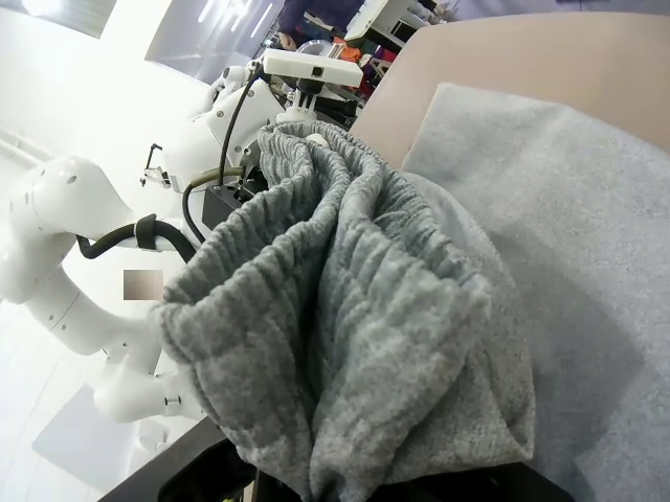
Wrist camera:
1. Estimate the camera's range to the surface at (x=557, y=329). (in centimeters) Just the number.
14.5
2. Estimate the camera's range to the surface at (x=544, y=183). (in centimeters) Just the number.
18.5
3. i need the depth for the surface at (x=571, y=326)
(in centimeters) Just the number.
13.8
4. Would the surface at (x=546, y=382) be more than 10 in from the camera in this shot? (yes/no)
no
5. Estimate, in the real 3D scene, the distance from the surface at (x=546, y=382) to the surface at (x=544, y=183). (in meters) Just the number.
0.109
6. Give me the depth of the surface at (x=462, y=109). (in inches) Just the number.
11.6
